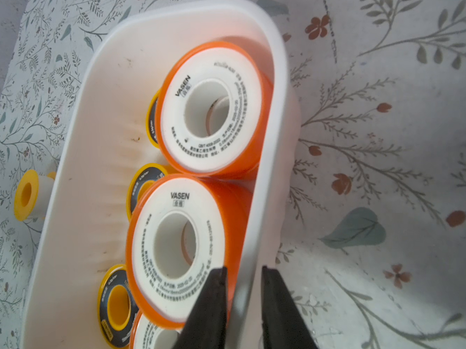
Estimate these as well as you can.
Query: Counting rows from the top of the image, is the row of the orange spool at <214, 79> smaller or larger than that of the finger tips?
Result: smaller
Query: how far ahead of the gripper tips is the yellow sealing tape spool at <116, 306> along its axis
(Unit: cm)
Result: 5 cm
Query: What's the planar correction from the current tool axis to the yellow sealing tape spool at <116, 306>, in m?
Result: 0.10 m to the left; 0.10 m down
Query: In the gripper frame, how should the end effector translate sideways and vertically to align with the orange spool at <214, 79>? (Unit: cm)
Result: 2 cm to the left; 6 cm up
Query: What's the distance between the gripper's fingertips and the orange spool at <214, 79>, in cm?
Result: 10 cm
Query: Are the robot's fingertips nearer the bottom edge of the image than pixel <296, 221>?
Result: yes
